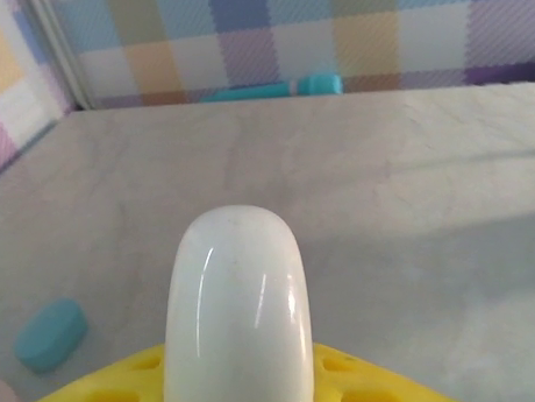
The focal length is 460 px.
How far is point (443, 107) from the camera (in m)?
0.529
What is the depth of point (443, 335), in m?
0.305
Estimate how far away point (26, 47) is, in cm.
75.2
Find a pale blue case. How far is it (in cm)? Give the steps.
Pixel: (51, 333)
Opposite edges: (33, 316), (70, 354)
Span in pixels = sqrt((70 - 33)^2 + (354 - 316)^2) = 53 px
Real span ≈ 4.5 cm
Distance = focal length * real span / span in pixels = 460 * 4.5 / 53 = 39.1 cm
